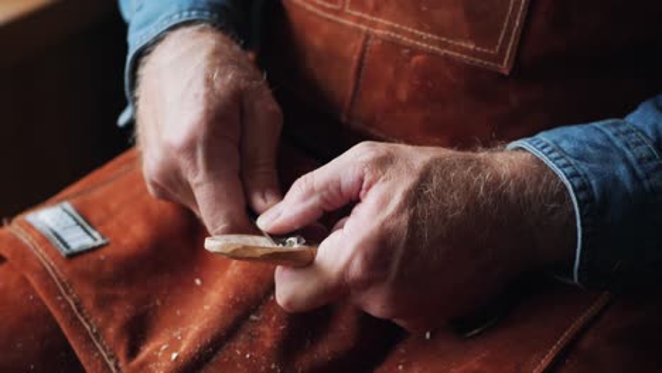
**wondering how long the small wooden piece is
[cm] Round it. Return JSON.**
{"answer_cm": 7}

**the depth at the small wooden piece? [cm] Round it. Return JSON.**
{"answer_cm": 59}

